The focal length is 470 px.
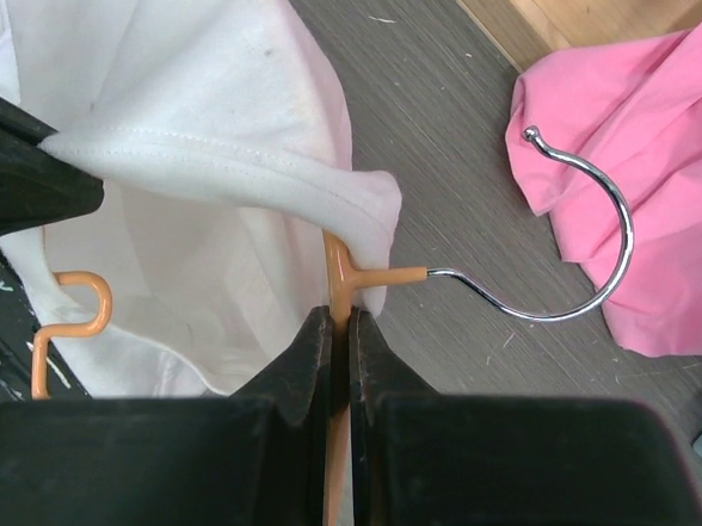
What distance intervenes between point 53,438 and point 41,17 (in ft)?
0.613

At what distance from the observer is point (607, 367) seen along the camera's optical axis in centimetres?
42.9

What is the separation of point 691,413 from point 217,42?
51.1 cm

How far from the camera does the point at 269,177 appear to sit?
0.409 ft

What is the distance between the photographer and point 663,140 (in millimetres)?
386

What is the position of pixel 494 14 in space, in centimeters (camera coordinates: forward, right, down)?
(40.8, 12.6, -21.8)

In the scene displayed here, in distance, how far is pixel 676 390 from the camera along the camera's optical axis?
0.435 m

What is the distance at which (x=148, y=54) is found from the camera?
14.7 centimetres

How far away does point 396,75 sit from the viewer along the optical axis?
16.65 inches

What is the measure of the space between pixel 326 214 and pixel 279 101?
3.4 cm

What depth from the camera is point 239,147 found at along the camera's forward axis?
129 millimetres

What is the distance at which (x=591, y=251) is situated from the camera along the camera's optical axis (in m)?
0.409

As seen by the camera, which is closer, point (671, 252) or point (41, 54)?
point (41, 54)

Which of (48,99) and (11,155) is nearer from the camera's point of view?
(11,155)

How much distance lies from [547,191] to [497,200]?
1.84 inches

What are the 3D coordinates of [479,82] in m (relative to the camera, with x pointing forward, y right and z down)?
(0.431, 0.118, -0.166)

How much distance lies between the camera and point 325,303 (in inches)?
5.90

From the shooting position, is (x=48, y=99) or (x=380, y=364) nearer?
(x=380, y=364)

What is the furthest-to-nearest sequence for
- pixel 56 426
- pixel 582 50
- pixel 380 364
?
pixel 582 50
pixel 380 364
pixel 56 426

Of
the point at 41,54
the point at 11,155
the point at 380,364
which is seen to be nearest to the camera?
the point at 380,364

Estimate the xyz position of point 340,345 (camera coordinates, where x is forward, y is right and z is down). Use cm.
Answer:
(12.6, -0.3, 2.2)

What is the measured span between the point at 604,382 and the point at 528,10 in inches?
13.11

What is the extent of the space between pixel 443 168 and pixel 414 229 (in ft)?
0.203
